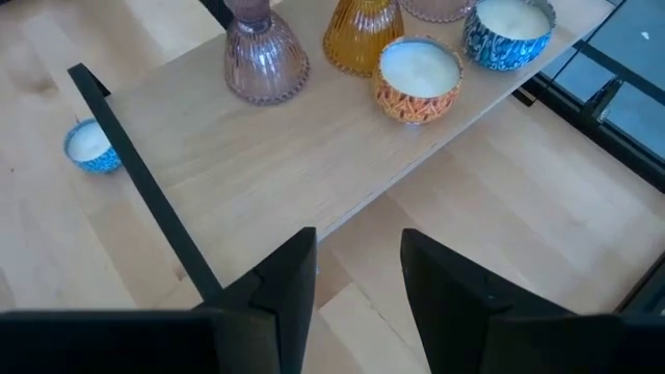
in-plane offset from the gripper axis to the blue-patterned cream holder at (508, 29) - 12 centimetres to the right; 8 centimetres up
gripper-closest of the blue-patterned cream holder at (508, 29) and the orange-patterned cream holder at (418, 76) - the orange-patterned cream holder
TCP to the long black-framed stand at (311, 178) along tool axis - 13 centimetres
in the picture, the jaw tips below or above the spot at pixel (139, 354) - above
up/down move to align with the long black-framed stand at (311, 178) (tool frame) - 2 centimetres down
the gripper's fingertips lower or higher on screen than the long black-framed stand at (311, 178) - lower
